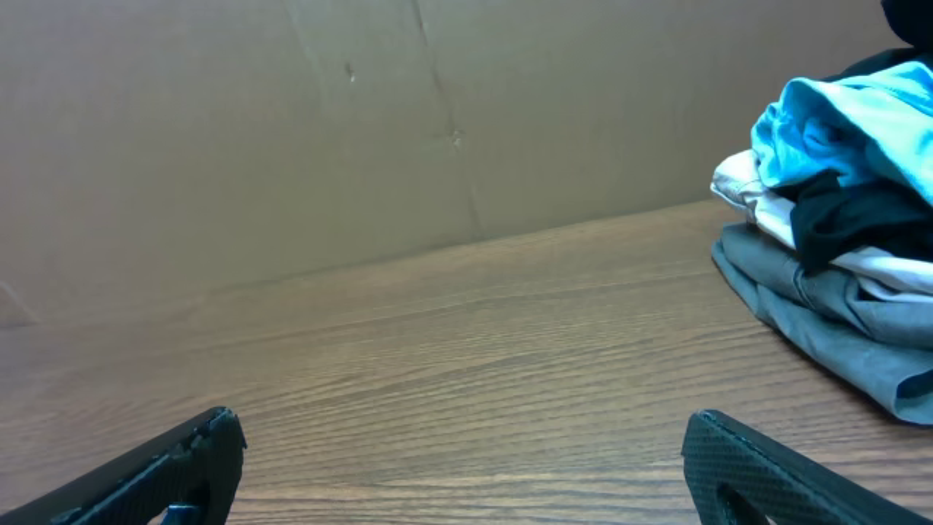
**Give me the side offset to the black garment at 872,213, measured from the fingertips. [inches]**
9.6 in right to line up with the black garment at 872,213.

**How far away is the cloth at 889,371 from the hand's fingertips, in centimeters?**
Around 29.0 cm, I'd say.

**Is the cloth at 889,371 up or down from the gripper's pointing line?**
In the gripper frame, the vertical direction toward the cloth at 889,371 is down.

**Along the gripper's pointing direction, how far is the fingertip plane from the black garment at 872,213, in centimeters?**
19.7 cm or so.

